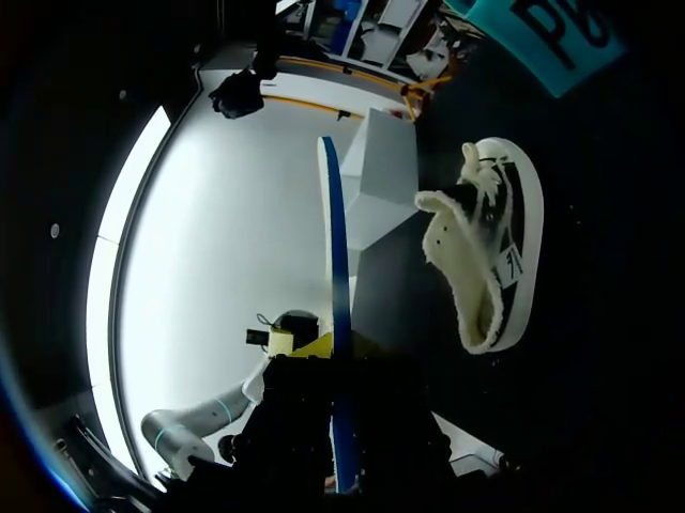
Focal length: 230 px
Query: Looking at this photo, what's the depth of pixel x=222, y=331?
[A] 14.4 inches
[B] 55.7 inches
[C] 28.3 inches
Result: [B] 55.7 inches
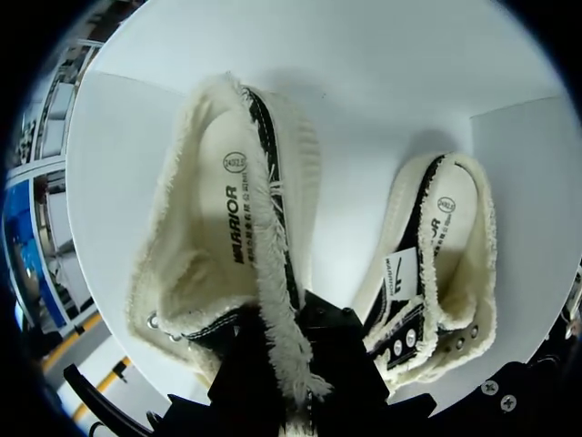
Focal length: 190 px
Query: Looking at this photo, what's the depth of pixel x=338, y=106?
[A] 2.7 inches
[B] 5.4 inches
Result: [B] 5.4 inches
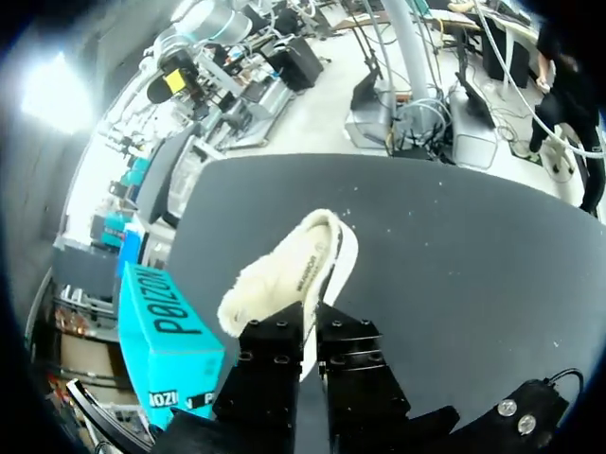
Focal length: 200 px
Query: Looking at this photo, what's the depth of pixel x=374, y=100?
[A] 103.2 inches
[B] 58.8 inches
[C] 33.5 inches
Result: [C] 33.5 inches
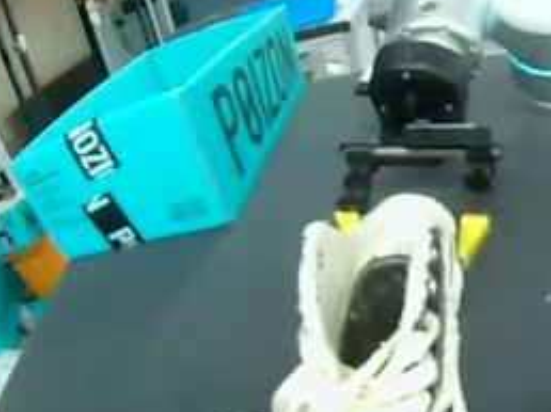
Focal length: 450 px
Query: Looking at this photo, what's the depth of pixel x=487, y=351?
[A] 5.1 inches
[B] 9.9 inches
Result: [B] 9.9 inches
